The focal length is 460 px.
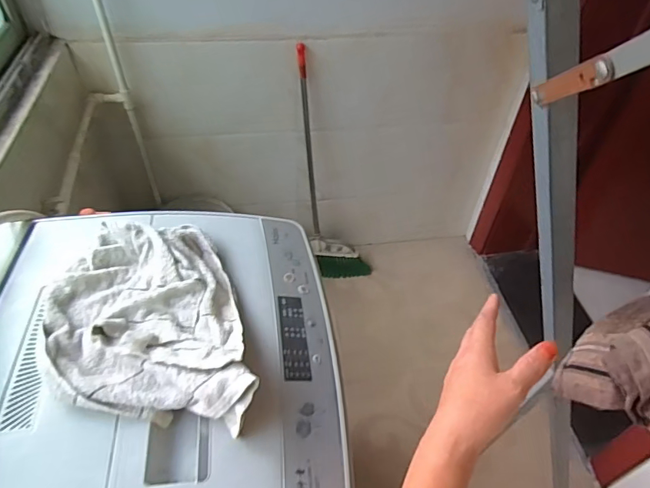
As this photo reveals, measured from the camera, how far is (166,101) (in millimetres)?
1448

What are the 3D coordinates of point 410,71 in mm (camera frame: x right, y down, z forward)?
(288, -583, 1565)

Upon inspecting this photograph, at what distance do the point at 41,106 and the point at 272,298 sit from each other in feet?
2.834

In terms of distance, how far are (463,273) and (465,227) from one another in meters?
0.203

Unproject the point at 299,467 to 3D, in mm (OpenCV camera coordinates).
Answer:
(-27, 240, 497)

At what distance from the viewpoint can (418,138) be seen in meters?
1.732

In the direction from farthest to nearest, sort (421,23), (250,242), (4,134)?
1. (421,23)
2. (4,134)
3. (250,242)

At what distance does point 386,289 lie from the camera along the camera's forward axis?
188.6 cm

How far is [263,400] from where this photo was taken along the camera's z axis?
53.1 centimetres

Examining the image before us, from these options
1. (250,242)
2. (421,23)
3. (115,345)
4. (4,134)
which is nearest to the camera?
(115,345)

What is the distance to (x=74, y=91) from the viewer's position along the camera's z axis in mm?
1312

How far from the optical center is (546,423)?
1.341 m

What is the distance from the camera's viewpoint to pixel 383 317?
6.087 ft

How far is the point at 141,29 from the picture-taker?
128.1 centimetres

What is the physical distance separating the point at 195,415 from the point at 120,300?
7.25 inches

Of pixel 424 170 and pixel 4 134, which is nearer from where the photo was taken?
pixel 4 134

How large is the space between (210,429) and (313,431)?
4.55 inches

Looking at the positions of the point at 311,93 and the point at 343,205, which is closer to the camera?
the point at 311,93

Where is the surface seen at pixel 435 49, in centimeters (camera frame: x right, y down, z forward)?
(36.6, -64.1, 152.9)

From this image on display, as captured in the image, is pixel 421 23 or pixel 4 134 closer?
pixel 4 134

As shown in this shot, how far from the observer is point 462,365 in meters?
0.392

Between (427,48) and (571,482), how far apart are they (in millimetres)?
1376

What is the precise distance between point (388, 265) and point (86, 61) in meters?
1.269
